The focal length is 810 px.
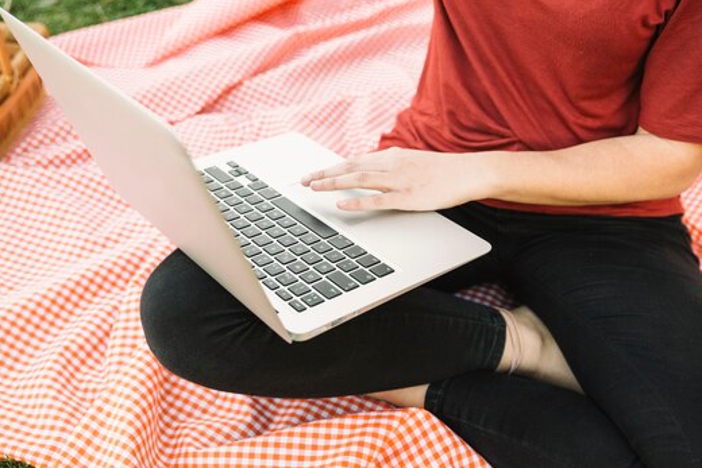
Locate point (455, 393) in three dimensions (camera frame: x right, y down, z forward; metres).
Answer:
(0.16, 0.24, 1.21)

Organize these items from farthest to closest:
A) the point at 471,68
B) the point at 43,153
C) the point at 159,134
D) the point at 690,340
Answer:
the point at 43,153
the point at 471,68
the point at 690,340
the point at 159,134

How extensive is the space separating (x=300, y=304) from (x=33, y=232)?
0.89 m

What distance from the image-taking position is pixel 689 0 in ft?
3.29

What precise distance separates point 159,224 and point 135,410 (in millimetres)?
310

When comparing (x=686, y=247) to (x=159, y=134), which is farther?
(x=686, y=247)

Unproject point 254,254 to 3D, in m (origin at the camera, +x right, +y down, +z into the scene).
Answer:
(-0.13, 0.03, 1.10)

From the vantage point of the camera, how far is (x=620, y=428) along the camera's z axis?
1073 mm

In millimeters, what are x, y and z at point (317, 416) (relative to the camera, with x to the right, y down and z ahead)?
(-53, 293, 1314)

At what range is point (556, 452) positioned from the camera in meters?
1.07

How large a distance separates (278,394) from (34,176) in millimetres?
902

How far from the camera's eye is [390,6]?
2.30 meters

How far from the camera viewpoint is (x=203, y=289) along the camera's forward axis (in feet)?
3.66

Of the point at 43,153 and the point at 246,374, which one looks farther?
the point at 43,153

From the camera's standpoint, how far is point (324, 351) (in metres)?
1.11

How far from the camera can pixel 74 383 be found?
1357 mm

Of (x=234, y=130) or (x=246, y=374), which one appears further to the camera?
(x=234, y=130)

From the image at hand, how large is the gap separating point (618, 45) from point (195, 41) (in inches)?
54.0

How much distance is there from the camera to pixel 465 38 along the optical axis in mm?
1236

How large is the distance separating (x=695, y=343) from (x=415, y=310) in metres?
0.38

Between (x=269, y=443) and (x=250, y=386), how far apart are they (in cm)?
13

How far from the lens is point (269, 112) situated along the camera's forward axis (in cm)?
196

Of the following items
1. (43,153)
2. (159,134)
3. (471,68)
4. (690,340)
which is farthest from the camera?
(43,153)
